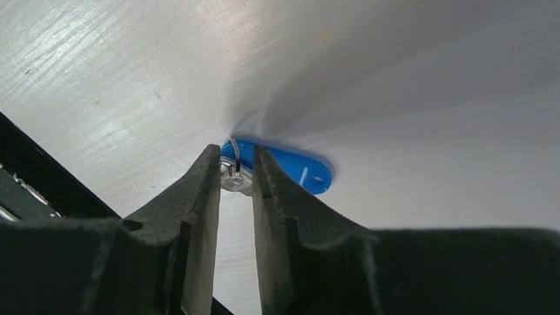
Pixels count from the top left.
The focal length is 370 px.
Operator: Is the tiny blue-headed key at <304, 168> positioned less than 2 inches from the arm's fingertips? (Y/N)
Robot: Y
